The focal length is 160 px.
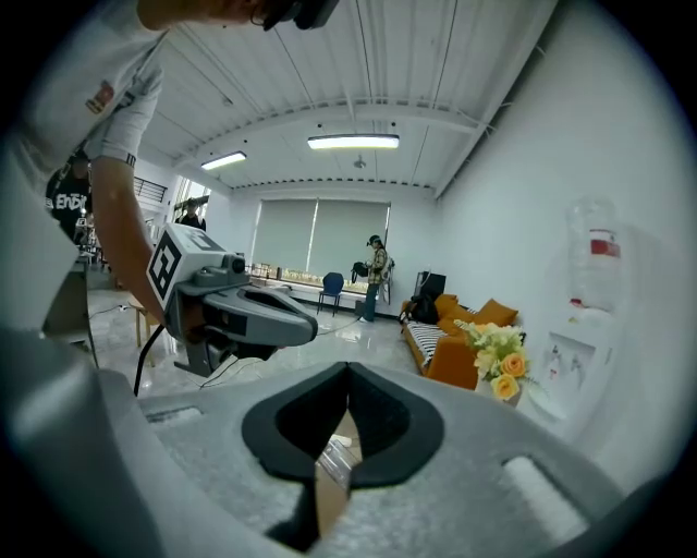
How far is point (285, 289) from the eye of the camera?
3.398 metres

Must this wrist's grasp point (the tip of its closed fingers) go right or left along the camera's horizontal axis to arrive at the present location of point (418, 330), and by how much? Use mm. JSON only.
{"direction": "right", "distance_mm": 765}

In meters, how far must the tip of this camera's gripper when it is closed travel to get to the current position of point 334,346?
1.986

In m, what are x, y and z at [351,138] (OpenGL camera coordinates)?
(0.022, 1.816, -1.757)

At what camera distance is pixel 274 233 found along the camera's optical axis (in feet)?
13.493

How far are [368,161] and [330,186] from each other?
3.953 ft

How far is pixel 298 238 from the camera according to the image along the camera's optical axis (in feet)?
13.129

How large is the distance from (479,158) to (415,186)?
1842mm

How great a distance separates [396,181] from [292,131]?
93.33 inches

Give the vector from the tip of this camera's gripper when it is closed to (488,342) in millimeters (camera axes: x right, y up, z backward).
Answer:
(308, -86, -173)

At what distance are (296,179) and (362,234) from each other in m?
2.190

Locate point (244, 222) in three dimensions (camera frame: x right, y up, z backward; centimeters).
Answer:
(-302.7, 160.7, -413.1)

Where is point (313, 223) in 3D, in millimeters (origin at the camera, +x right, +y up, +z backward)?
(-909, 1365, -3932)

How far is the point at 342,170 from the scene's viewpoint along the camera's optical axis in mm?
3193

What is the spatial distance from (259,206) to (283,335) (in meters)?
5.177

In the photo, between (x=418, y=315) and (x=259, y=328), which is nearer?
(x=259, y=328)

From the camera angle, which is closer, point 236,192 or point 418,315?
point 418,315

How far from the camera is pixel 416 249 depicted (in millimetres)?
3434

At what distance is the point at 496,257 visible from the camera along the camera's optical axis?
1367mm

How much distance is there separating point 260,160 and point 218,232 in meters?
2.869

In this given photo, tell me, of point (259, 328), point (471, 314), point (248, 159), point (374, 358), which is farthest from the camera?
point (248, 159)

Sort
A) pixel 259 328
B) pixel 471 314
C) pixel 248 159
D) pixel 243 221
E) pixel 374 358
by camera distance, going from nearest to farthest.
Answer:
1. pixel 259 328
2. pixel 471 314
3. pixel 374 358
4. pixel 248 159
5. pixel 243 221

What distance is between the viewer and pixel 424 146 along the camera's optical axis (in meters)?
2.086

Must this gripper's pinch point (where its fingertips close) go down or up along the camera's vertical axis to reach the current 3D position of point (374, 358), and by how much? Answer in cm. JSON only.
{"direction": "down", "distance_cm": 86.0}

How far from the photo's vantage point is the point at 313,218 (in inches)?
154.70

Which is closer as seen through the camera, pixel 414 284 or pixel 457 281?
pixel 457 281

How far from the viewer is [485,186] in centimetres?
156.5
